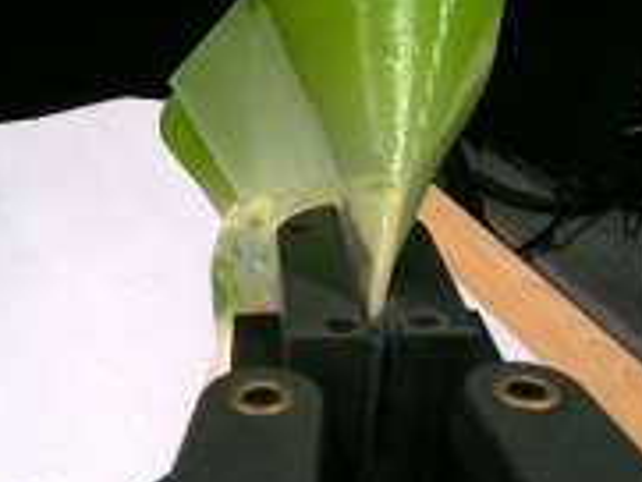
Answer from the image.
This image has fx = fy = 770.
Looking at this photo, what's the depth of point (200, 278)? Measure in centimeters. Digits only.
47.8

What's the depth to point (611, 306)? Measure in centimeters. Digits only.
157.2

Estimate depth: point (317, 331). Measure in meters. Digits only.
0.080

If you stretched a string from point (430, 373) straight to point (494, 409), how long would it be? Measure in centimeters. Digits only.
1.2

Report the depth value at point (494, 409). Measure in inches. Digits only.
2.7

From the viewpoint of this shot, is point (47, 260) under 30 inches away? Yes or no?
yes

